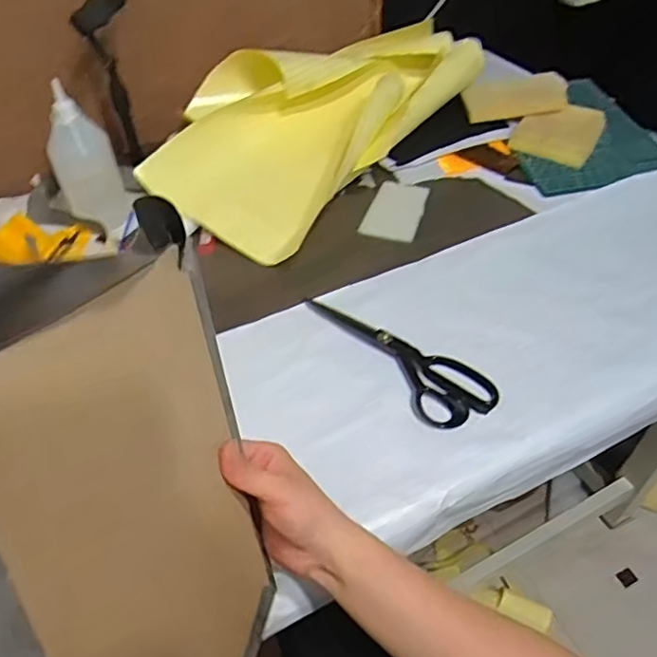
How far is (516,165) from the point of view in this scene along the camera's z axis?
89.9 cm

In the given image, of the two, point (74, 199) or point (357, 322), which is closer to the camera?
point (357, 322)

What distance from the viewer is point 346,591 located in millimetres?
438

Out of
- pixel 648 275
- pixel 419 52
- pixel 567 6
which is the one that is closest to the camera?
pixel 648 275

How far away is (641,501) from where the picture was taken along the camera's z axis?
1253 mm

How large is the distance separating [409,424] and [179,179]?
43.5 cm

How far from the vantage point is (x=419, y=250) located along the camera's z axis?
80.4 centimetres

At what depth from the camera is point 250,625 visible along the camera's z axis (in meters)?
0.43

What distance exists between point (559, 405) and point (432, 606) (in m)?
0.33

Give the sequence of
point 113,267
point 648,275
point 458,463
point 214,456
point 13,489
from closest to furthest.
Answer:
point 13,489 < point 113,267 < point 214,456 < point 458,463 < point 648,275

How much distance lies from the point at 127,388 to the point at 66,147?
0.56 meters

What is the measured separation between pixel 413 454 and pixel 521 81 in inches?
27.71

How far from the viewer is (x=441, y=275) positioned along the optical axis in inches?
29.41

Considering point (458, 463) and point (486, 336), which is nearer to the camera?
point (458, 463)

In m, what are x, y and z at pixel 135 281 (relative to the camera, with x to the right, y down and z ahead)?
(-0.102, -0.025, 0.314)

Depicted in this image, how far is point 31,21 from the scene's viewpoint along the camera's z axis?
0.79 m

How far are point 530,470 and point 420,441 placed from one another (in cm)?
11.0

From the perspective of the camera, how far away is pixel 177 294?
0.38 meters

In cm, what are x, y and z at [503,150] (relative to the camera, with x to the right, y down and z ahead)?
(25.8, -26.3, 90.6)

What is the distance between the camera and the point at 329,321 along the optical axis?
0.70 meters

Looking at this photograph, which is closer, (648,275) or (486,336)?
(486,336)

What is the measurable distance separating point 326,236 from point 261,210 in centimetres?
9.3

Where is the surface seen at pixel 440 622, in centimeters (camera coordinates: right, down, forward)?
(7.7, 20.3, 41.5)
